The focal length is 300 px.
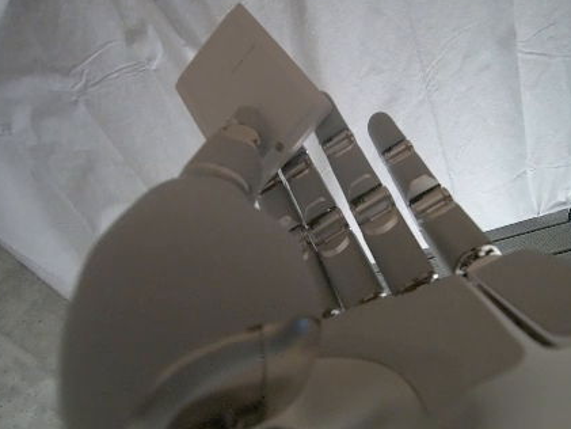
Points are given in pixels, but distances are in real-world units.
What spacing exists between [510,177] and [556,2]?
1.268ft

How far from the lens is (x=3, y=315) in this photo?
96.2 cm

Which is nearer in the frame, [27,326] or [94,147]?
[94,147]

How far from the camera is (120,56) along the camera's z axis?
2.434 feet

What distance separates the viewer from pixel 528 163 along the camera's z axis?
2.544ft

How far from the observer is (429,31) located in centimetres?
64.2

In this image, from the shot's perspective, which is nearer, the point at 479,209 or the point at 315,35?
the point at 315,35

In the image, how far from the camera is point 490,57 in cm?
65.4

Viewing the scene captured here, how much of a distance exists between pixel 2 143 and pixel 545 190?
1477mm

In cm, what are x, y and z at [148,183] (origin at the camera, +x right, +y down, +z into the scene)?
(-37.0, -7.5, 89.8)

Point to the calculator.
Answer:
(251, 71)

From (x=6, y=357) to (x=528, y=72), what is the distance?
1544 mm

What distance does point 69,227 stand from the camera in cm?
99.5

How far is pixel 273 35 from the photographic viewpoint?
2.282 feet

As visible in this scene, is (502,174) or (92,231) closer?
(502,174)

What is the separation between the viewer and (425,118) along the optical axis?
2.414 feet

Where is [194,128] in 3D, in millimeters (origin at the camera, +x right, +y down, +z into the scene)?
(-224, -200, 815)

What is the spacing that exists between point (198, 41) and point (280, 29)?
18.0 centimetres
